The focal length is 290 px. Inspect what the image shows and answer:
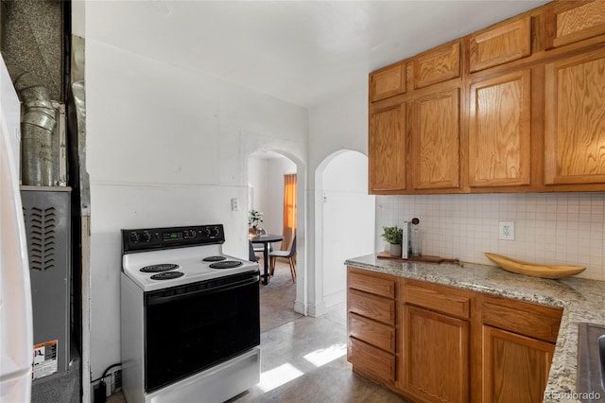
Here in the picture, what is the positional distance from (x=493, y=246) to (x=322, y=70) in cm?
192

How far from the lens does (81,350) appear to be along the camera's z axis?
1322 millimetres

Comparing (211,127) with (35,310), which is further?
(211,127)

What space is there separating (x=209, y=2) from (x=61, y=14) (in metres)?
0.73

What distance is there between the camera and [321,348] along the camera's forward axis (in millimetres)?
2695

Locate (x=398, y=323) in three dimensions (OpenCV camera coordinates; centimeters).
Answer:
(66, 83, 200)

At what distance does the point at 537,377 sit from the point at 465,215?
1.10 metres

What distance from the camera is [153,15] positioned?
1.77 meters

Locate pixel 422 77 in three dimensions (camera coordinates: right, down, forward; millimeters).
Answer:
(881, -915, 2154)

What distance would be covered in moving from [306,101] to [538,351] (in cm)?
284

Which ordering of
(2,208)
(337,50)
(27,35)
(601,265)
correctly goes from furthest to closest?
1. (337,50)
2. (601,265)
3. (27,35)
4. (2,208)

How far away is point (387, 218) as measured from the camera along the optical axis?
2707 millimetres

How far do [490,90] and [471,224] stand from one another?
945mm

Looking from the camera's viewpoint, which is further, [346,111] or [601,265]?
[346,111]

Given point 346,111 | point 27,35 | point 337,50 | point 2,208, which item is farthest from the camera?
point 346,111

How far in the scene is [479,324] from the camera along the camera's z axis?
64.2 inches

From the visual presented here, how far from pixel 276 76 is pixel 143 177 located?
1420 millimetres

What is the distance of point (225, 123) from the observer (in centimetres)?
275

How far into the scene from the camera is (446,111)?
202 centimetres

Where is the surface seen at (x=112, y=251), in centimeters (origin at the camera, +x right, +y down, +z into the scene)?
(-135, 35, 209)

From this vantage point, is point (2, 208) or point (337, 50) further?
point (337, 50)

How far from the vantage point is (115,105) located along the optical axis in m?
2.12

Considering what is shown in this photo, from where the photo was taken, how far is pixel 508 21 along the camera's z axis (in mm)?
1763
